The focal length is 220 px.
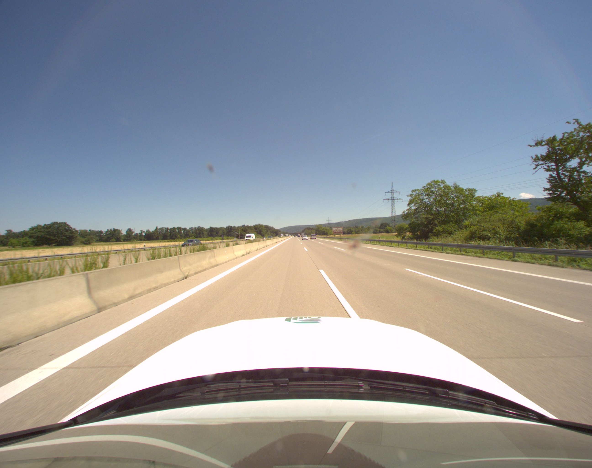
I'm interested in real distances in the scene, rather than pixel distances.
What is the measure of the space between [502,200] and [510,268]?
28.4m

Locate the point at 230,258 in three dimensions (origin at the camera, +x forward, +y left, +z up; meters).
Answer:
(13.82, 4.34, -1.57)

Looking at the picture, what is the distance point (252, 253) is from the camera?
19328 mm

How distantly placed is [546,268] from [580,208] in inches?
622

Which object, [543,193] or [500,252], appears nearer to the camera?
[500,252]

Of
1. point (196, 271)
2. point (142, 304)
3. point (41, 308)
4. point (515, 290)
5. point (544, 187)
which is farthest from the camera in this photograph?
point (544, 187)

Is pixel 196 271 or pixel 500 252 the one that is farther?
pixel 500 252

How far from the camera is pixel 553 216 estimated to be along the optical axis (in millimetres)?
21373

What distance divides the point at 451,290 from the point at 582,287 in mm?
3789

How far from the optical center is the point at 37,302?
364 centimetres

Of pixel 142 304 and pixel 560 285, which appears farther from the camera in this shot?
pixel 560 285

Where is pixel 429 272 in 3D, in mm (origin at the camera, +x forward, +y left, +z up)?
(8669, -5077, -1548)

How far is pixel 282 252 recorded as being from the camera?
1984cm

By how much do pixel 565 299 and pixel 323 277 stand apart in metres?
5.94

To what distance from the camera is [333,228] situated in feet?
253

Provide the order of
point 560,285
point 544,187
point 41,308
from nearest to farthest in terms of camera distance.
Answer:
point 41,308 → point 560,285 → point 544,187

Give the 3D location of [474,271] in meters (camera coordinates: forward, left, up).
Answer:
(8.82, -6.92, -1.53)

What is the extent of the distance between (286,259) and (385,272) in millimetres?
6562

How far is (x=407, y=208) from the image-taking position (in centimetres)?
3824

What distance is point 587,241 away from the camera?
15799mm

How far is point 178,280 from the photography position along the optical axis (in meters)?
7.55

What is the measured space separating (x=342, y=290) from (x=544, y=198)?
24.6 meters

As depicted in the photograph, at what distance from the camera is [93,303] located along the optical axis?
14.8 feet
